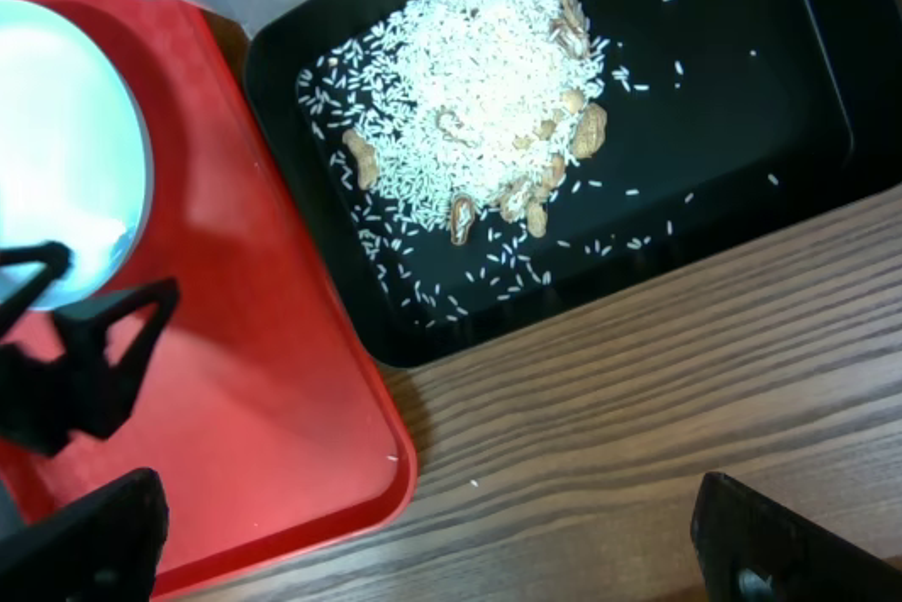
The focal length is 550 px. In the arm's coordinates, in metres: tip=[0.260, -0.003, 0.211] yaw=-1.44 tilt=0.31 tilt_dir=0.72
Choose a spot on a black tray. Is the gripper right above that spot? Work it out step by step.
Black tray: at (809, 111)
Going straight down, the gripper lands at: (500, 292)
Gap right in the picture: about 0.145 m
Gap up in the picture: about 0.094 m
Picture right, in the arm's axes = (cos(yaw), sin(yaw)) = (cos(-1.44), sin(-1.44)) = (0.130, -0.991)
Picture up, in the arm's axes = (-sin(yaw), cos(yaw)) = (0.991, 0.130)
Move = gap right * picture right + gap up * picture up = 0.145 * (0.130, -0.991) + 0.094 * (0.991, 0.130) = (0.112, -0.131) m
Goal = tip + move = (0.260, -0.003) + (0.112, -0.131) = (0.372, -0.134) m
Length of the move = sqrt(0.112^2 + (-0.131)^2) = 0.172 m
Lined up (within 0.02 m)? 0.172 >= 0.02, so no
